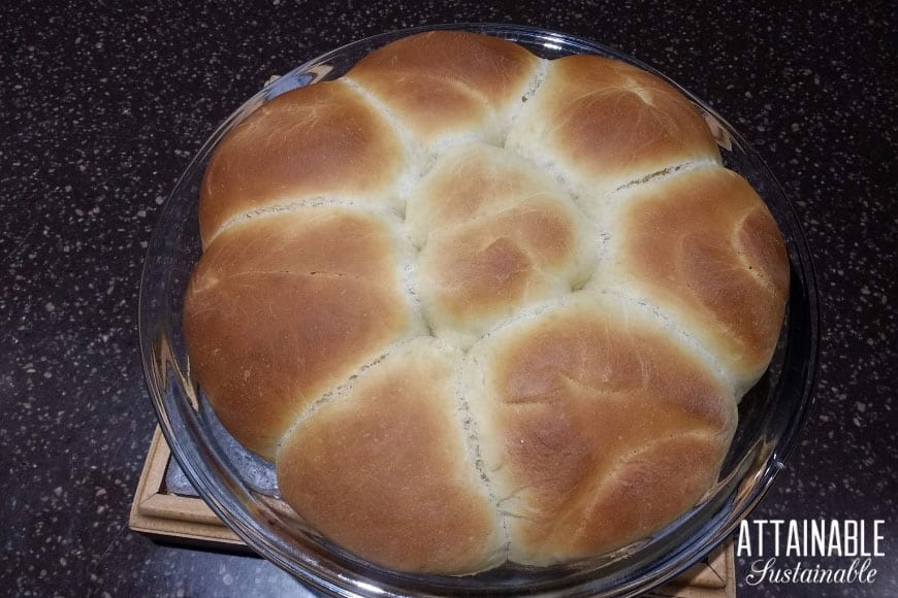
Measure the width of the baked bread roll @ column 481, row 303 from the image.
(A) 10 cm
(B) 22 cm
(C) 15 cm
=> B
